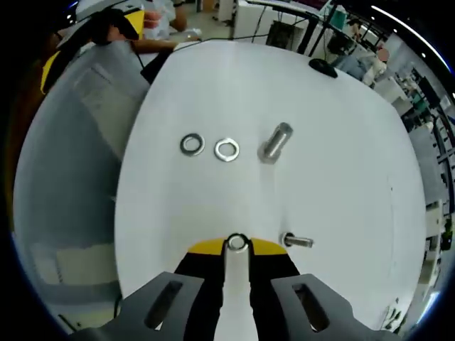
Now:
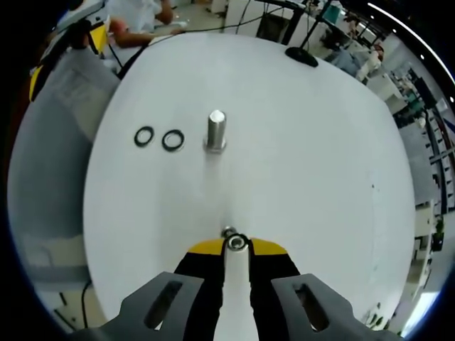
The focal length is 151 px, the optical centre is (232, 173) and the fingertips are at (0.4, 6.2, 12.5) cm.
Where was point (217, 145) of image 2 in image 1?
[269, 153]
